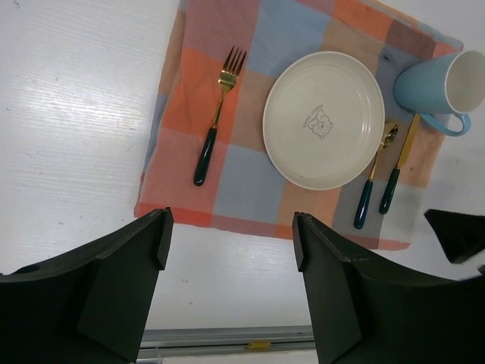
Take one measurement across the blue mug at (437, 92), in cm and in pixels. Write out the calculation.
Physical span ≈ 11.7 cm
Endpoints: (423, 119), (461, 51)
Apparent span = √((461 - 423)² + (119 - 51)²) = 78 px
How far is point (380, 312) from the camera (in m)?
0.060
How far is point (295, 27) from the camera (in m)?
0.404
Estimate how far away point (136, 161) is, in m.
0.396
